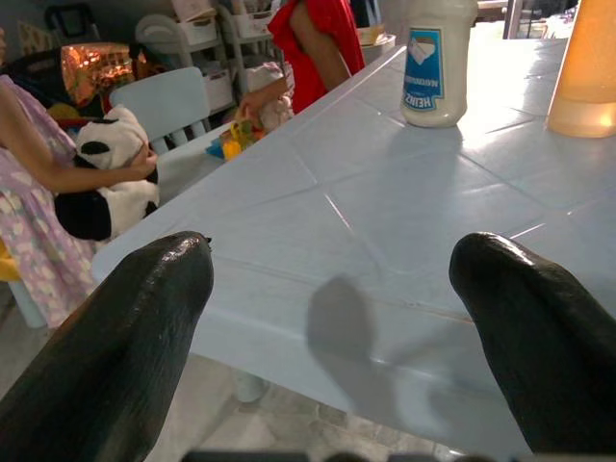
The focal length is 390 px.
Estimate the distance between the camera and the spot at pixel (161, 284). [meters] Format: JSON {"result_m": 0.072}
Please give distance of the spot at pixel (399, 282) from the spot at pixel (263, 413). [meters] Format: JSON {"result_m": 0.877}
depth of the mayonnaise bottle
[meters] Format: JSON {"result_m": 0.327}
